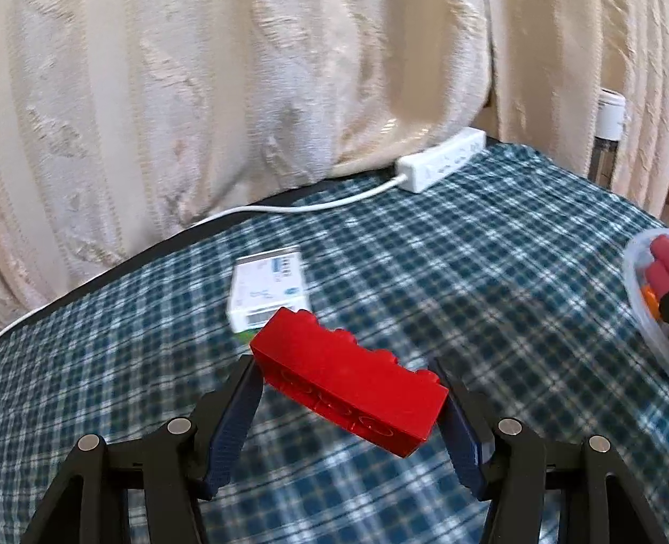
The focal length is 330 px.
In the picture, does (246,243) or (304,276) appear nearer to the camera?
(304,276)

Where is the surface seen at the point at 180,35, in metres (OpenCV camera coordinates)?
(-0.185, -0.280, 0.283)

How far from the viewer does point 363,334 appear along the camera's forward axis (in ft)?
0.832

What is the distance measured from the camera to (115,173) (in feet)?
1.147

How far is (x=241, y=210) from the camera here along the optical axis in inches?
17.63

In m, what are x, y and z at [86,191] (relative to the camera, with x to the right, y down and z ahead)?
(-0.335, -0.108, 0.340)

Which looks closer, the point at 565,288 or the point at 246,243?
the point at 565,288

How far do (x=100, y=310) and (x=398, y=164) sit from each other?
1.409 feet

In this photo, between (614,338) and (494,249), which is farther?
(494,249)

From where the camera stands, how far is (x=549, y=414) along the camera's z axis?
166 millimetres

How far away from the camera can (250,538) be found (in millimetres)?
143

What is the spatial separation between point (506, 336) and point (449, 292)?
6.5 centimetres

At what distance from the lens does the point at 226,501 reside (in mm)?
163

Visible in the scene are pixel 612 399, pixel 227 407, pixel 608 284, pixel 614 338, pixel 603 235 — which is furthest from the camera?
pixel 603 235

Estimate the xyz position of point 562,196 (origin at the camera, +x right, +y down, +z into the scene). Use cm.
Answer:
(30.0, -10.1, 34.9)

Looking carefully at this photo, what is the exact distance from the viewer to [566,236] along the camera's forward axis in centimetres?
28.7

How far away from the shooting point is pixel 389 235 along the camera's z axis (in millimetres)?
347

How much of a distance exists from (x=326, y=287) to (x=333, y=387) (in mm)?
211

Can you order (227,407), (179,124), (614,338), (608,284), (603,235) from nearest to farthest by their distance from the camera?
1. (227,407)
2. (614,338)
3. (608,284)
4. (603,235)
5. (179,124)

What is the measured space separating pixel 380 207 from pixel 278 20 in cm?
25.0

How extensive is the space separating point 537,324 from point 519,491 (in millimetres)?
210

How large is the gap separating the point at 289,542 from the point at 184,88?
17.68 inches

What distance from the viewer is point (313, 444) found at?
0.189m
